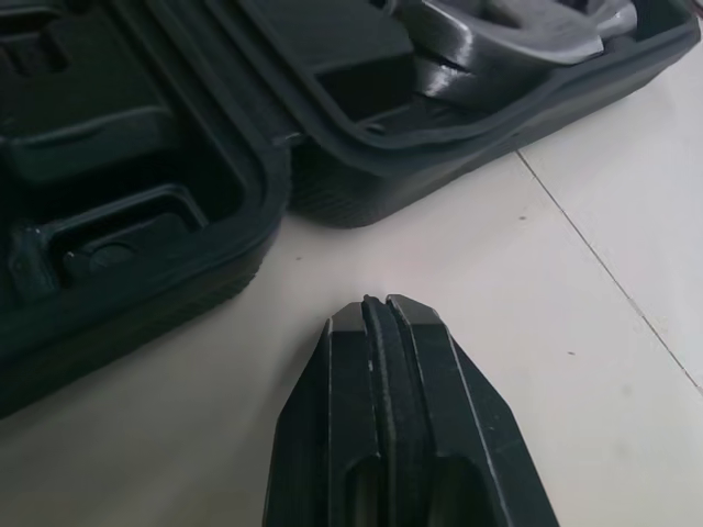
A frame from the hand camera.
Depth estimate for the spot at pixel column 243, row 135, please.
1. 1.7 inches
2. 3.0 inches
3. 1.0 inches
2. 3.0 inches
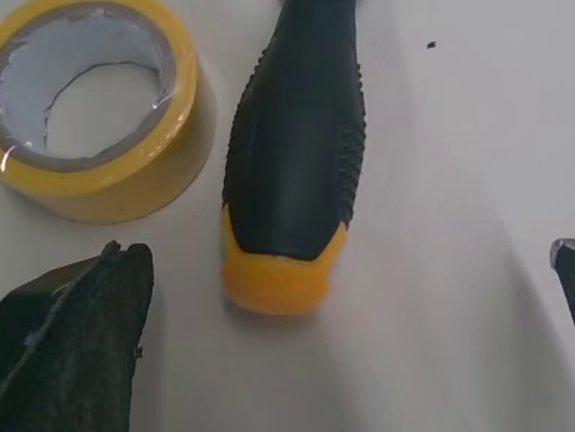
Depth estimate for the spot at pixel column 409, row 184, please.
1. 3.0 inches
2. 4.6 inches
2. 4.6 inches
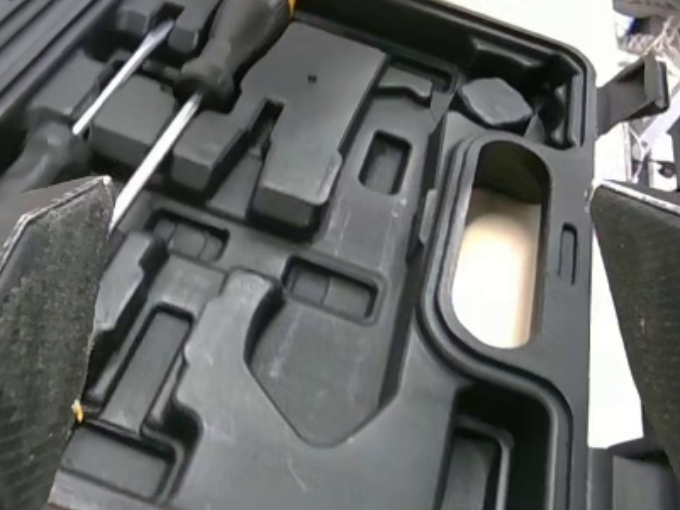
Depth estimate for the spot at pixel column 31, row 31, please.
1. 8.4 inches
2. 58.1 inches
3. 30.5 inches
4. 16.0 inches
1. 8.4 inches
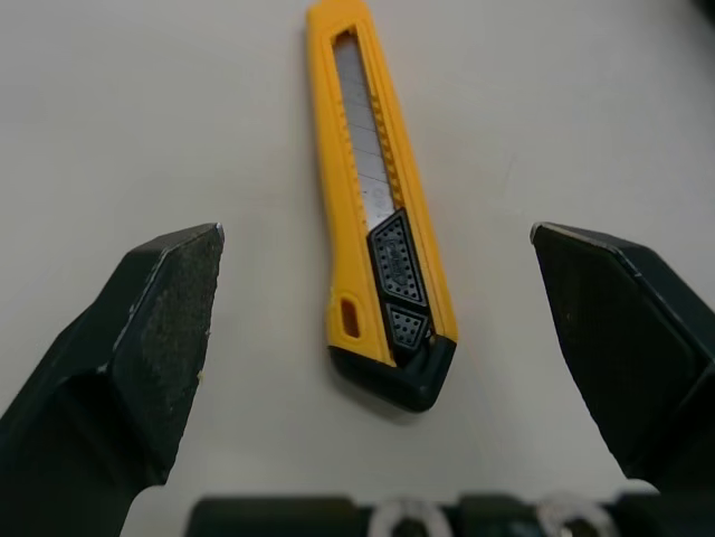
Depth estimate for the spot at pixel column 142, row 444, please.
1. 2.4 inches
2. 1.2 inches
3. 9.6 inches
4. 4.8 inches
1. 2.4 inches
